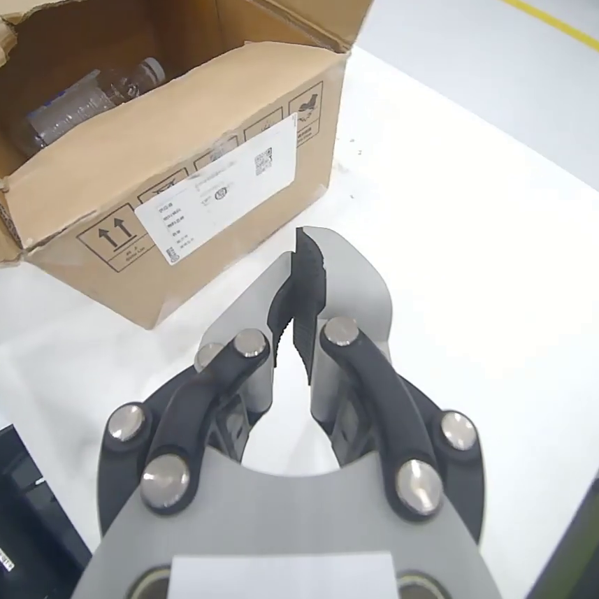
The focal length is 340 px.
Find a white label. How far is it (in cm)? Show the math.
Position in the image: (224, 191)
Endpoints: (151, 238), (295, 142)
Apparent size = √((295 − 151)² + (238 − 142)²) = 173 px
Physical size ≈ 12.7 cm
Depth = focal length × physical size / apparent size = 340 × 12.7 / 173 = 25.0 cm
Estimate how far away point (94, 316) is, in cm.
31.8
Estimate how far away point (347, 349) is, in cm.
8.2
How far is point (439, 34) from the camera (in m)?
1.488
